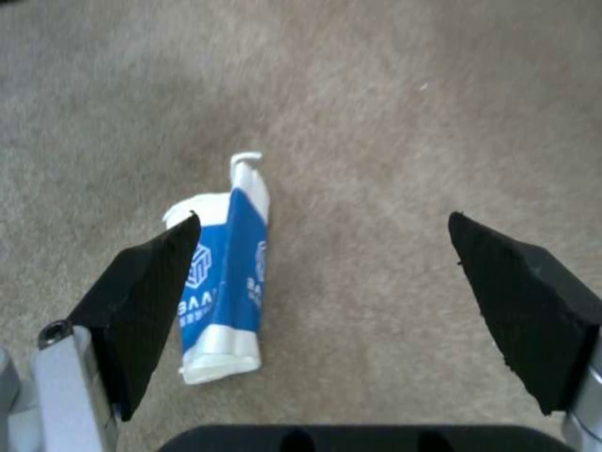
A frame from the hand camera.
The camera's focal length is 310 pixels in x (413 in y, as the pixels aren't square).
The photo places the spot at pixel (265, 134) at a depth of 14.4 inches.
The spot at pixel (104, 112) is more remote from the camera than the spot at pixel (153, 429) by 4.0 inches.
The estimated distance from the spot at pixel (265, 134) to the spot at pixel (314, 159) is 2.5 inches.
